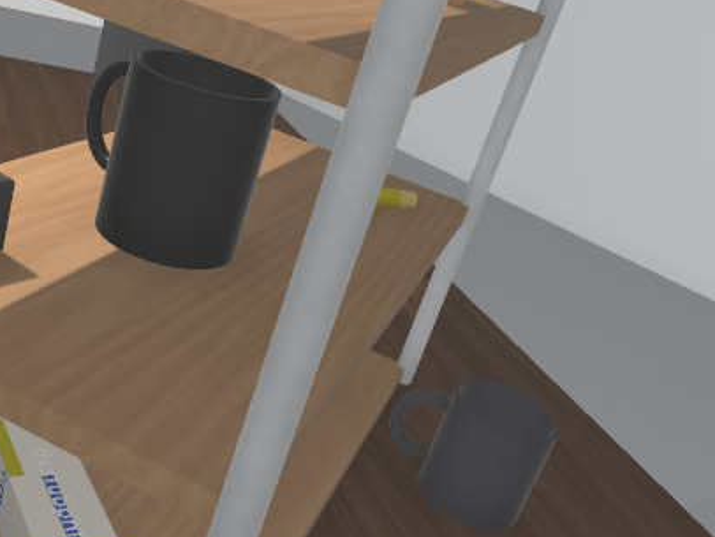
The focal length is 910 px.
From the look of it, the box seen at 50,530 is 45.5 cm from the camera.
The mug seen at 180,155 lies at roughly 46.7 cm from the camera.
In camera coordinates, the surface at 43,155 has a depth of 58.3 cm.
